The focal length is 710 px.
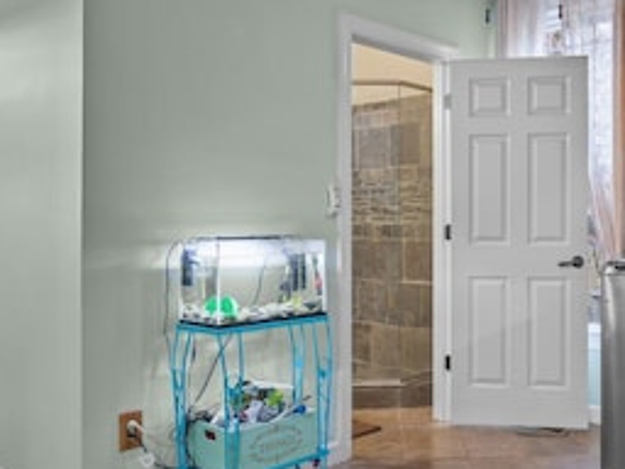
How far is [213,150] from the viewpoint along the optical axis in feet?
9.55

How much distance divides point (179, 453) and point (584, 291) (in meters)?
2.15

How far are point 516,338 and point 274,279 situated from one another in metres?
1.46

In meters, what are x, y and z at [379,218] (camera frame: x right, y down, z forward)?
(0.48, -0.11, 4.80)

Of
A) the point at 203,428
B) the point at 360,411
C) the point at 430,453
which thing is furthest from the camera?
the point at 360,411

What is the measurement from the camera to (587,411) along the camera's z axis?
363cm

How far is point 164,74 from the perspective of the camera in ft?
9.07

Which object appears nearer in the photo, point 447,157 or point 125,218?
point 125,218

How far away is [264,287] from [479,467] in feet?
4.18

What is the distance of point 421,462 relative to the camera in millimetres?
3297

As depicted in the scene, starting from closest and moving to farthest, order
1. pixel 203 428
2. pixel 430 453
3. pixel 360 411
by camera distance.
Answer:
1. pixel 203 428
2. pixel 430 453
3. pixel 360 411

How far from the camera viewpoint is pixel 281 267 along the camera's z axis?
10.1 ft

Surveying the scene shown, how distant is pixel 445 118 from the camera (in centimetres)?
393

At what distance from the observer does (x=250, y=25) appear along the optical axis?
9.92ft

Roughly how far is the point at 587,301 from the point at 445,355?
2.80 ft

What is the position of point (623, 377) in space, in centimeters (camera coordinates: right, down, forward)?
(124, 57, 269)

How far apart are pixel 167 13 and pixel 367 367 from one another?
112 inches

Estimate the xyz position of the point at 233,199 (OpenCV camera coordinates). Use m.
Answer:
(-0.30, -0.15, 2.97)

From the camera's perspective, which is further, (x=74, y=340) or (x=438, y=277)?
(x=438, y=277)

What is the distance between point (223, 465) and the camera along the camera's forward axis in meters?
2.54

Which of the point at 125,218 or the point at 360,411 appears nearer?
the point at 125,218

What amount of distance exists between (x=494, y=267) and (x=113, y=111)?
2120 mm

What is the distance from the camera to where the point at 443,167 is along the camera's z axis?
3.99 meters
